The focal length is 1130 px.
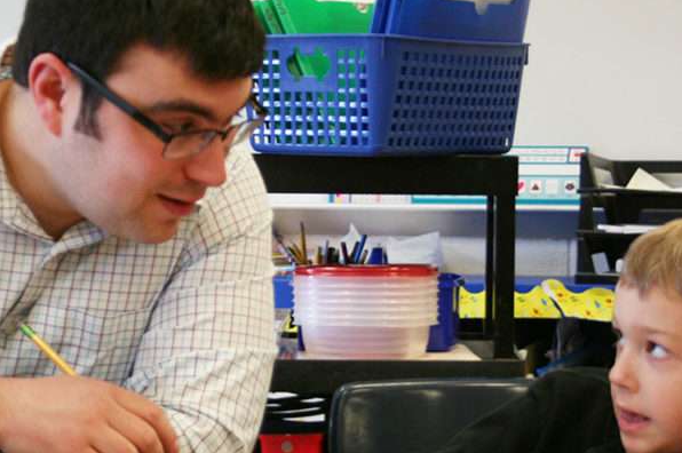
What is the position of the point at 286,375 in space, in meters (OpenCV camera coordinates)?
(-0.08, 0.22, 1.67)

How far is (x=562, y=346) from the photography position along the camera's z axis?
2.76 m

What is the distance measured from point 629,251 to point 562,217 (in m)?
2.19

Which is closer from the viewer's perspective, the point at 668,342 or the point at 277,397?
the point at 668,342

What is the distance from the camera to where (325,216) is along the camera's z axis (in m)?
3.43

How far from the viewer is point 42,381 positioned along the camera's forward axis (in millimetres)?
1006

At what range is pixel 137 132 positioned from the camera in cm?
104

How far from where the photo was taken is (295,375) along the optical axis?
167cm

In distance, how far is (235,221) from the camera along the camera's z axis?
1188 millimetres

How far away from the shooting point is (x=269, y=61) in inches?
62.7

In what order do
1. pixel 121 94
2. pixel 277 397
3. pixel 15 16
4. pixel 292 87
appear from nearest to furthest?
pixel 121 94 < pixel 292 87 < pixel 277 397 < pixel 15 16

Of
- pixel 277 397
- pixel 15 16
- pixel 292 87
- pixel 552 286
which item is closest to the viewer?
pixel 292 87

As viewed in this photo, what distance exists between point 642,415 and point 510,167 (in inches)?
22.4

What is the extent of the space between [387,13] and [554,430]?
0.62 metres

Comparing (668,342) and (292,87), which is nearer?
(668,342)

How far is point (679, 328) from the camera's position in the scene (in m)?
1.14

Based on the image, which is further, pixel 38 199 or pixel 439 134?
pixel 439 134

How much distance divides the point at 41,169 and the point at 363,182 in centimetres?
60

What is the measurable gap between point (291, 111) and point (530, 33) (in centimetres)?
192

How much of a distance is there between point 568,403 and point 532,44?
7.43ft

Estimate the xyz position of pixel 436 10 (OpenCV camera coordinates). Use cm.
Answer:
(13, -29, 155)

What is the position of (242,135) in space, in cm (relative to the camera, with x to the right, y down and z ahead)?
(-10, -9, 114)

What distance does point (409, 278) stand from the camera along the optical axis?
1.66 meters
